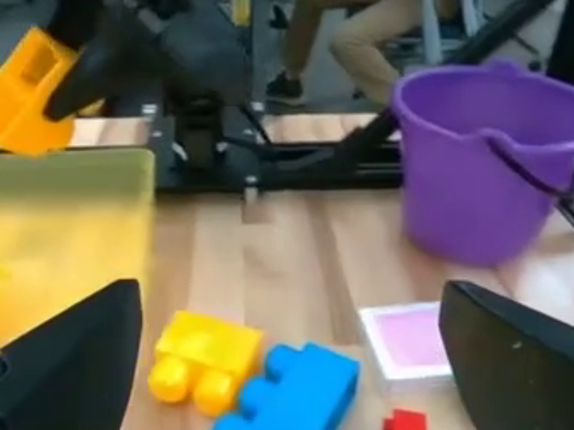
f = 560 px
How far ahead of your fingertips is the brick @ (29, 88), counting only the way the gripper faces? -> About 23.5 cm along the axis.
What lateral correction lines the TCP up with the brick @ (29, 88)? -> 13.9 cm left, roughly.
